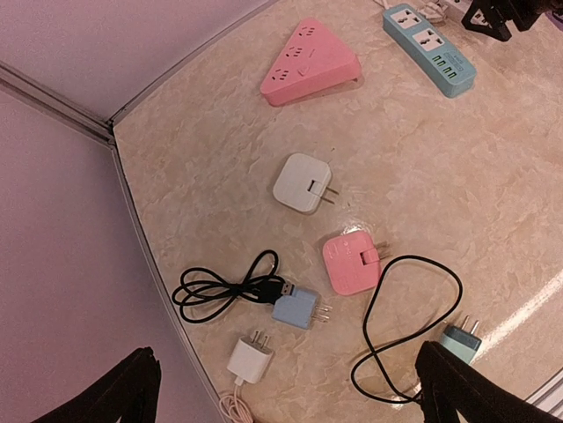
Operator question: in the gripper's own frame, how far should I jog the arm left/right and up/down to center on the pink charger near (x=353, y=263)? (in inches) right: 3.0 inches and down: 4.2 inches
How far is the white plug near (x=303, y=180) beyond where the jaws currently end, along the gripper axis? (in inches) 11.1 inches
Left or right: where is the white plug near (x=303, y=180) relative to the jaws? right
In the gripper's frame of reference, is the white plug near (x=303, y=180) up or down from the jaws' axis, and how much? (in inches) down: 1.6 inches
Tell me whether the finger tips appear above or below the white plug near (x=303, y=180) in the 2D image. below
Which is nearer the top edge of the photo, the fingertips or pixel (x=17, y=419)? the fingertips
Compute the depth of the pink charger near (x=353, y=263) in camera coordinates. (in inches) 12.9 inches
